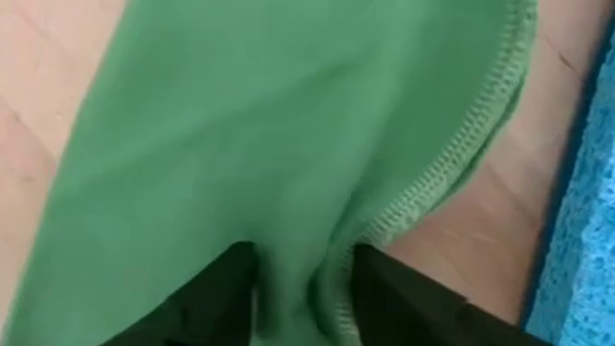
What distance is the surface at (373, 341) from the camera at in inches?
3.6 in
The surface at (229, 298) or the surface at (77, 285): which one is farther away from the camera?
The surface at (77, 285)
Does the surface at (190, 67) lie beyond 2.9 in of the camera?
Yes
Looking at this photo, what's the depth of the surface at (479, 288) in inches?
4.6 in
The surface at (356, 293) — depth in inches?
3.9 in
